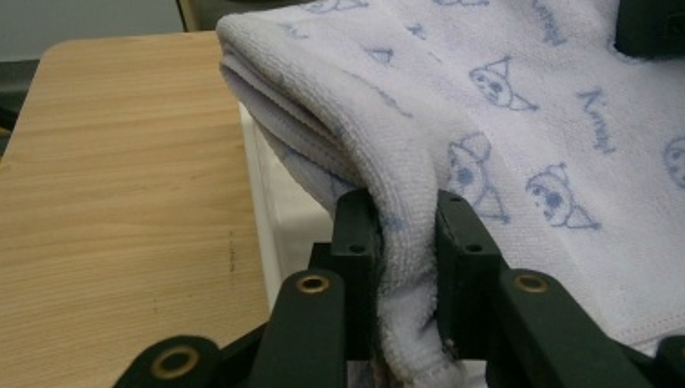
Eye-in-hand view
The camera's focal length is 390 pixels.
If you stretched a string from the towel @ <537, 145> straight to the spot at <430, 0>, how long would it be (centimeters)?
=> 7.8
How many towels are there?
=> Just one
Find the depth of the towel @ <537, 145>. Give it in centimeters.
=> 15.0
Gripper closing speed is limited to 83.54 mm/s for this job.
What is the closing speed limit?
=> The gripper closing speed limit is 83.54 mm/s.
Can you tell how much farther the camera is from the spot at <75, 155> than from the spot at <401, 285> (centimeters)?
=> 20.6
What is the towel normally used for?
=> Drying or wiping things
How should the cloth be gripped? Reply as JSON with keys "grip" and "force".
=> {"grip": "pinch a folded edge between the jaws", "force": "gentle but firm"}
